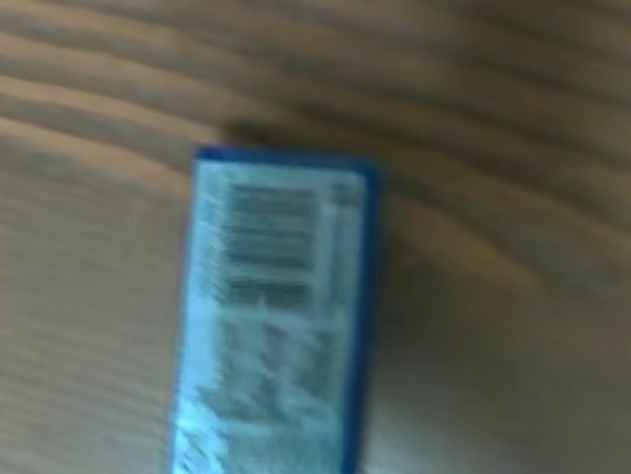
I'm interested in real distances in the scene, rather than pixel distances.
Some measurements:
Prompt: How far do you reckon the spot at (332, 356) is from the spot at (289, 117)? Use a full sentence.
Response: The spot at (332, 356) and the spot at (289, 117) sit about 2.3 inches from each other.

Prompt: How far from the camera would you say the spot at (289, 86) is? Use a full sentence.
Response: The camera is separated from the spot at (289, 86) by 7.2 inches.

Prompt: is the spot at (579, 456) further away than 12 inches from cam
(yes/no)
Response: No

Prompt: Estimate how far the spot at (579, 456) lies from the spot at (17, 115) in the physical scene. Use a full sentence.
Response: The spot at (579, 456) lies at a distance from the spot at (17, 115) of about 6.1 inches.

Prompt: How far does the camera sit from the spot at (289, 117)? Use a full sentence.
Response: Measured from the camera, the spot at (289, 117) is 7.2 inches away.

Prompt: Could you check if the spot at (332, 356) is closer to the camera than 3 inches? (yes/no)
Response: No

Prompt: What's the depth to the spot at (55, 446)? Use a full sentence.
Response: Measured from the camera, the spot at (55, 446) is 7.2 inches away.

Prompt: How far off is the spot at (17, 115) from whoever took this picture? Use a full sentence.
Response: Relative to the camera, the spot at (17, 115) sits at a depth of 7.5 inches.

